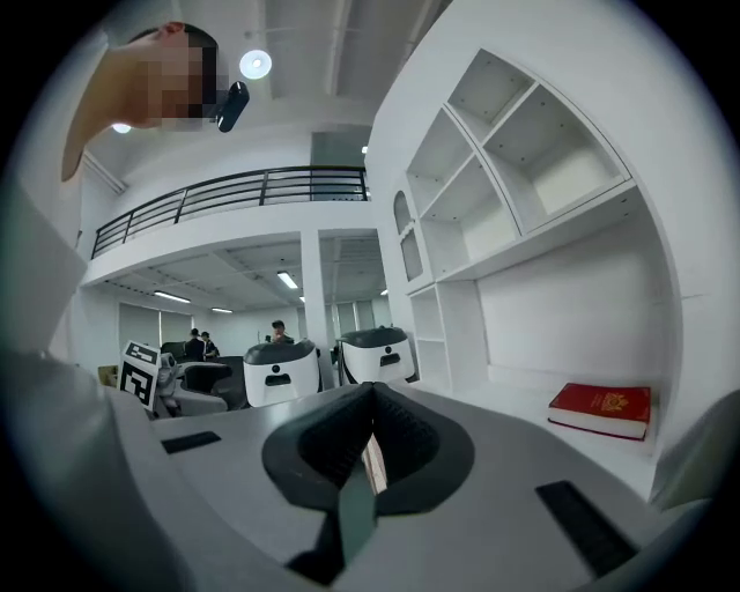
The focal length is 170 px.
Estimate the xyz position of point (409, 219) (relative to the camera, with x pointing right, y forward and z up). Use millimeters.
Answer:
(189, 848, 412)

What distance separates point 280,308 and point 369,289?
127.30 inches

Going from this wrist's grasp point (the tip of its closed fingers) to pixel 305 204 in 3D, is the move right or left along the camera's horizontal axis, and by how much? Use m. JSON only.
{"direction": "left", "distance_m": 0.898}

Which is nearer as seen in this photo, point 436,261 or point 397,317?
point 436,261

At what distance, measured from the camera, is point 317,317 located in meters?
1.864

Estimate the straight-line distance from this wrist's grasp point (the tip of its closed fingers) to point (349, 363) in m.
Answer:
1.265

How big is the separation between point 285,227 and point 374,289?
384.6cm

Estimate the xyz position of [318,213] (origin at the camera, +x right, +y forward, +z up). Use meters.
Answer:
(-0.721, 2.090, 1.114)

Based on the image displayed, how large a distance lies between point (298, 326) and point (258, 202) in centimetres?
459.5

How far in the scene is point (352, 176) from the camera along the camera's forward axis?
2.547 metres

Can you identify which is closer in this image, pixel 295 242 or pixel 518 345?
pixel 518 345

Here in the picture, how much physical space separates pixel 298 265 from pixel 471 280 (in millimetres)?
3208

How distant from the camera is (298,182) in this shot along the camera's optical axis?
2332 millimetres

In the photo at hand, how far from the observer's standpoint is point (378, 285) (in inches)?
205.57

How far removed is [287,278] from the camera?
135.62 inches

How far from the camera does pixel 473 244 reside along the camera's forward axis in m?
0.767

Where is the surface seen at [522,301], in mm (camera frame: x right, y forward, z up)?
(586, 562, -12)

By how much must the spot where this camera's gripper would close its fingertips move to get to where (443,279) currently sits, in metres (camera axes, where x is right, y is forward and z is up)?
(0.295, 0.578, 0.131)

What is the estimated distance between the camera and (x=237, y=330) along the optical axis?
200.02 inches

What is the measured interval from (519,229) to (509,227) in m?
0.305

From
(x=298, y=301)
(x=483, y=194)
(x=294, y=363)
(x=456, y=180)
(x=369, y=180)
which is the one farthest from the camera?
(x=298, y=301)

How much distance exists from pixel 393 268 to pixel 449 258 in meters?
1.044

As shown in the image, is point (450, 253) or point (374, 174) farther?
point (374, 174)

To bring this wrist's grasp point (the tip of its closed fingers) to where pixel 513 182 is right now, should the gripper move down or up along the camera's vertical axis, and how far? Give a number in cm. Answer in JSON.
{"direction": "up", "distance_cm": 39.8}

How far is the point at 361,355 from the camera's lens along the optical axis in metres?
1.220

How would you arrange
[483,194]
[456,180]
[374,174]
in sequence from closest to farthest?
[456,180] < [483,194] < [374,174]

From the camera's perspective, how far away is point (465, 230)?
80.3 cm
